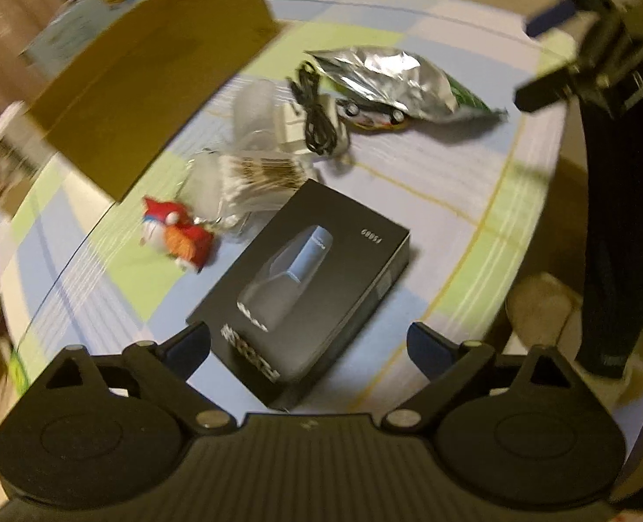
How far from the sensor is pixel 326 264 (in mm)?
180

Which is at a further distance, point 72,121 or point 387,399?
point 72,121

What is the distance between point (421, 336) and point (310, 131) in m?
0.167

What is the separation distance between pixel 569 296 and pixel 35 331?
71.8 centimetres

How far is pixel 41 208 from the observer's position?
14.89 inches

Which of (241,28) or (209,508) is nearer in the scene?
(209,508)

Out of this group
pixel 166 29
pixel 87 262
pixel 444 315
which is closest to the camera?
pixel 444 315

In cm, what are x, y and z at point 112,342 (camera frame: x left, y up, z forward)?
(18.8, -7.6, 24.6)

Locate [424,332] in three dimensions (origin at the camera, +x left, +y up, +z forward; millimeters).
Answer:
(-42, -29, 128)

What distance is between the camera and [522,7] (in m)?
0.478

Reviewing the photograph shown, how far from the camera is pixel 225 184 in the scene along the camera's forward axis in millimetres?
213

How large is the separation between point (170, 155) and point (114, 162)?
6.8 centimetres

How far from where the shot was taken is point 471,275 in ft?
0.661

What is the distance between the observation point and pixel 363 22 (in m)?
0.364

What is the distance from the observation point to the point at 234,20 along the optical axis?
0.316 metres

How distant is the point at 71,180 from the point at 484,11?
66.9cm

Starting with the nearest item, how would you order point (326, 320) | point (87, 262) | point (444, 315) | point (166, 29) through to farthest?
point (326, 320)
point (444, 315)
point (166, 29)
point (87, 262)

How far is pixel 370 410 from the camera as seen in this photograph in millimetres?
183

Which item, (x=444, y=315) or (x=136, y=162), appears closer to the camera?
(x=444, y=315)

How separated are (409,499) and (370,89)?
11.64 inches

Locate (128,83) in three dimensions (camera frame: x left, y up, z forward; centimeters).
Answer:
(19.8, 18.1, 25.6)

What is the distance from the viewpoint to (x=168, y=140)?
0.342m

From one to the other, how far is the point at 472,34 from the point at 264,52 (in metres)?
0.282
